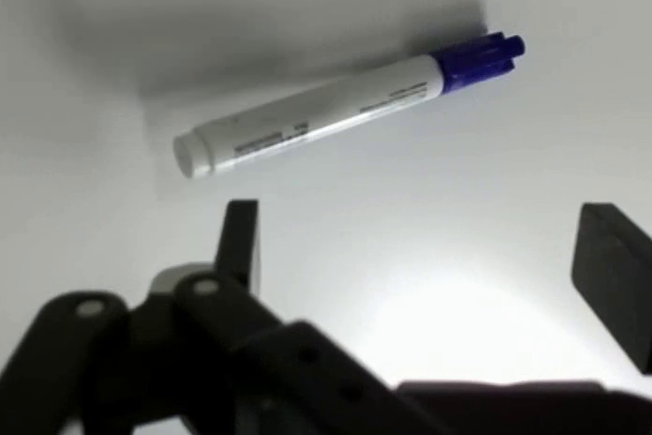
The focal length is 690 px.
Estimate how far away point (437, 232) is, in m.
0.283
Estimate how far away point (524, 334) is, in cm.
35.4
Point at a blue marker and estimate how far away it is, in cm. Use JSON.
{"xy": [248, 136], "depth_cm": 20.4}
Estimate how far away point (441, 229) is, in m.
0.284
